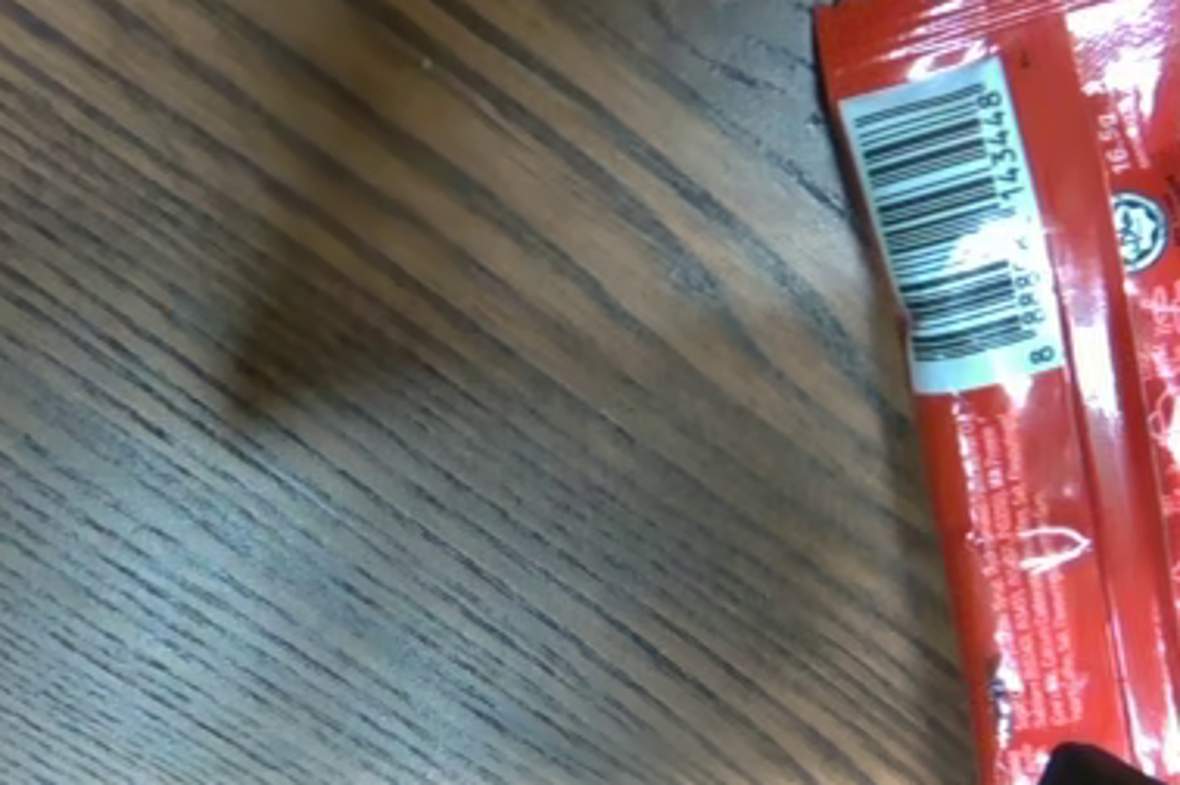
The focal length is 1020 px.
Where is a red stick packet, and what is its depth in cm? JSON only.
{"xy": [1007, 70], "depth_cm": 10.1}
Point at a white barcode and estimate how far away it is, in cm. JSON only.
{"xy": [944, 169], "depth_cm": 10.4}
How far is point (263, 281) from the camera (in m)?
0.120
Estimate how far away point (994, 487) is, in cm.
11.1
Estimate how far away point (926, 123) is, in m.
0.103
